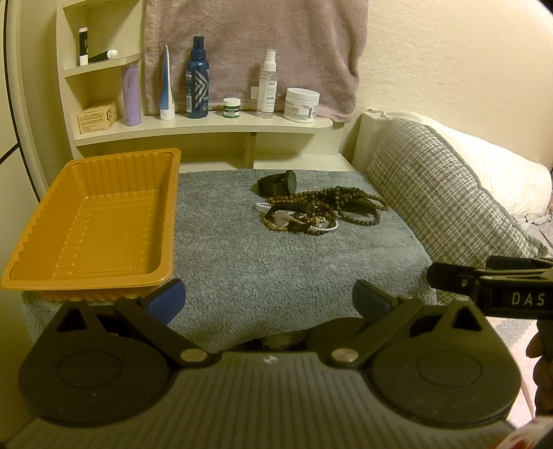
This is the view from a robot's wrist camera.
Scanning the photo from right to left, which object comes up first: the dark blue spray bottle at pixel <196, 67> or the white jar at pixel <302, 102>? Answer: The white jar
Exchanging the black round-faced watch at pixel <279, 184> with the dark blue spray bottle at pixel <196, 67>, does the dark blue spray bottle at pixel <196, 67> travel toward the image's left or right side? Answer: Right
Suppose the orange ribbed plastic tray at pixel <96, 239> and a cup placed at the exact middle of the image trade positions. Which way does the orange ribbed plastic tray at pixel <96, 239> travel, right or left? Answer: Right
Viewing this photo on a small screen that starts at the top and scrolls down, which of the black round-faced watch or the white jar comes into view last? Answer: The black round-faced watch
